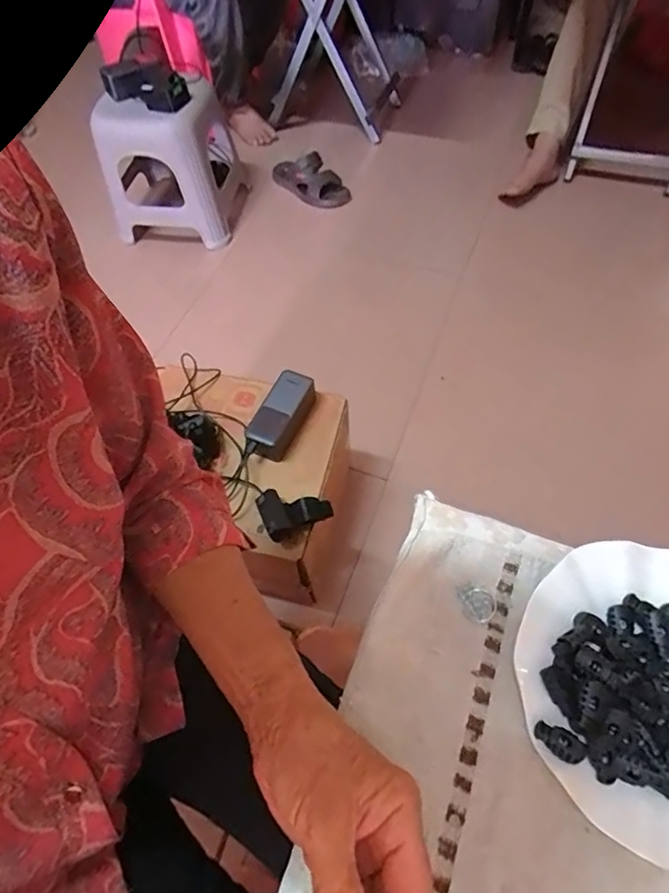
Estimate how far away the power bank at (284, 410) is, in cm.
76.2
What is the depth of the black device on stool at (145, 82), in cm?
114.6
